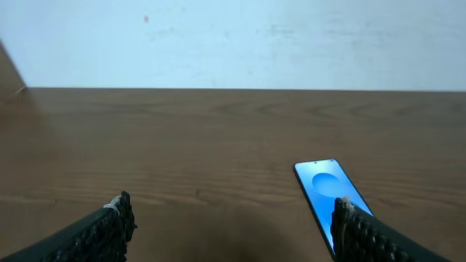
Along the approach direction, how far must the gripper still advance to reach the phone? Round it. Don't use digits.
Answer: twenty-one centimetres
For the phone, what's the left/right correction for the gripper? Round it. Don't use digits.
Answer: thirteen centimetres right
